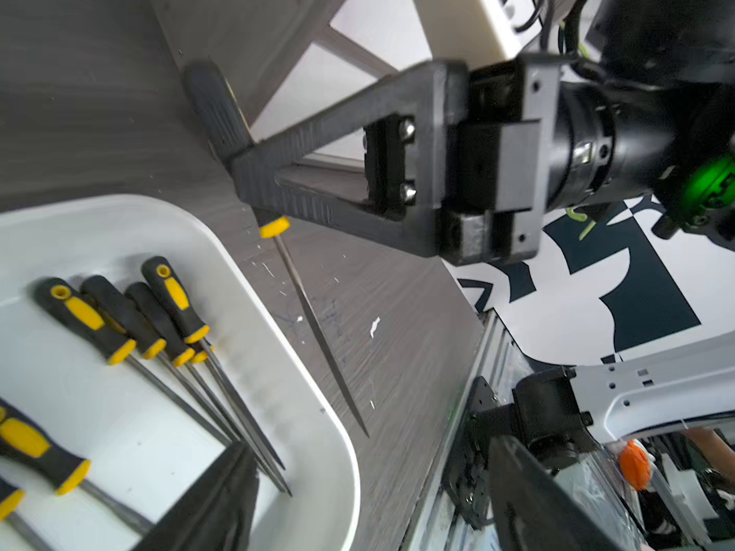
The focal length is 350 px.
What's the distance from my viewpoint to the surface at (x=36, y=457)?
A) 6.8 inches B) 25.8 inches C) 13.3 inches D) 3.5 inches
A

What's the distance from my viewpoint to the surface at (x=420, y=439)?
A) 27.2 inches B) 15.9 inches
B

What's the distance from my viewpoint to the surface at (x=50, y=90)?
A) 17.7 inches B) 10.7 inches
B

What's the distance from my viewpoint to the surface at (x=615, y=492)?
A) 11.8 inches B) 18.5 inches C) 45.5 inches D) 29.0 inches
D

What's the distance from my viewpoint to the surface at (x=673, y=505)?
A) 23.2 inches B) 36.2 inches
B

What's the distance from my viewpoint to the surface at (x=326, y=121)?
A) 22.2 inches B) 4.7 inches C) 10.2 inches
B

